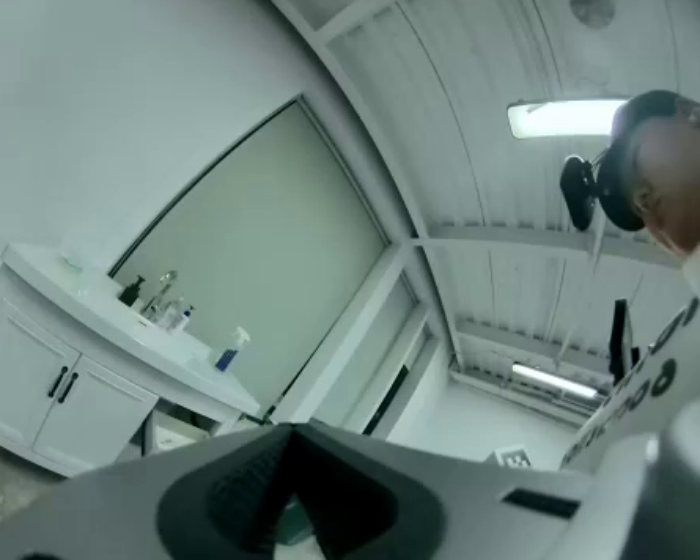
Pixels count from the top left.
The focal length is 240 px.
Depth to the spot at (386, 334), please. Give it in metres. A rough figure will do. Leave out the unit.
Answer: 2.77
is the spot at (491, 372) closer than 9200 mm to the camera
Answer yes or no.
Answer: yes
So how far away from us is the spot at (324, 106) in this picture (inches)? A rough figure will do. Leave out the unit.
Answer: 64
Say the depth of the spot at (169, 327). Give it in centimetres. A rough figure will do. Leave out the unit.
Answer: 88
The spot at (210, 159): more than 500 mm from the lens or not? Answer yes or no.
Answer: yes
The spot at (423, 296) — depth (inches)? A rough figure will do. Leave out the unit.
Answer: 121
